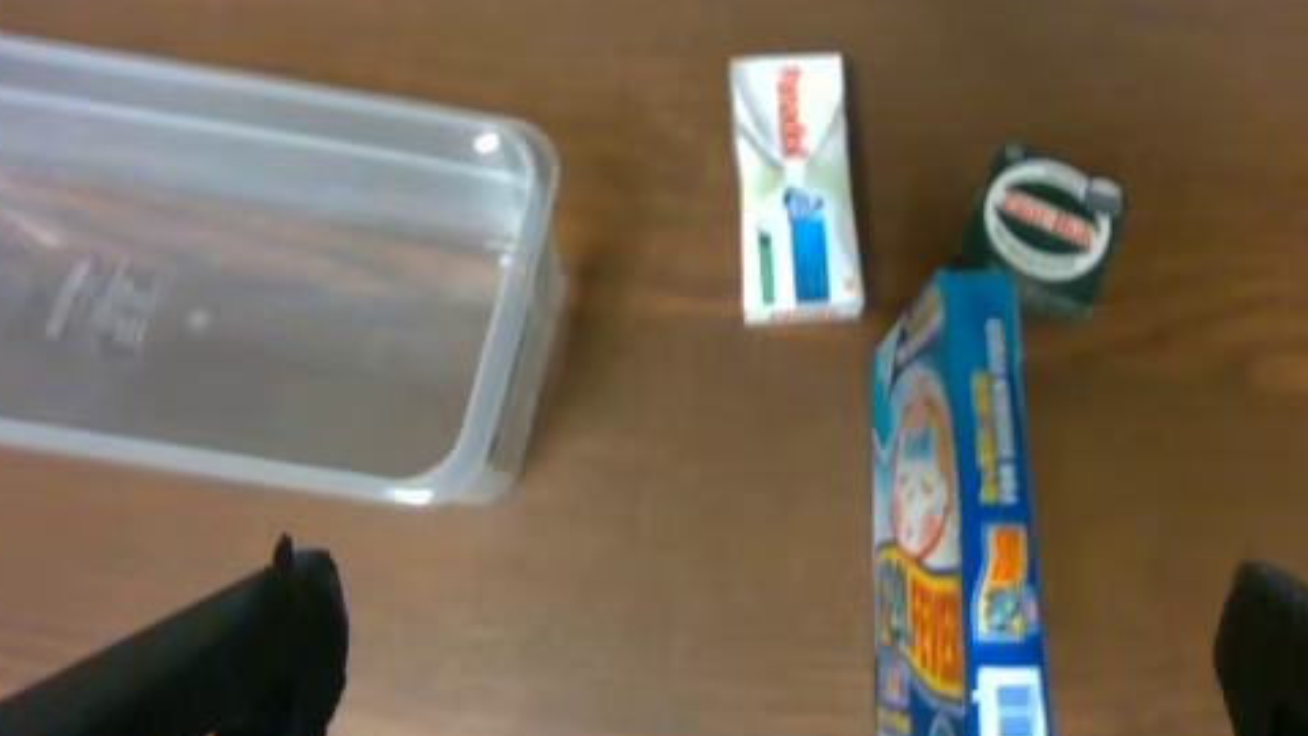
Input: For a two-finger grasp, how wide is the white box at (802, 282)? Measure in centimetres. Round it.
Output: 5
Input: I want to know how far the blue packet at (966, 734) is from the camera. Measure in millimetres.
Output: 247
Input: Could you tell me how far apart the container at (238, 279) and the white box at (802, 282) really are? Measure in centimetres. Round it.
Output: 25
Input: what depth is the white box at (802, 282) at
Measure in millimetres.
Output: 367
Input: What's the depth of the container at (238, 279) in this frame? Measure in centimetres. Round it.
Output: 38
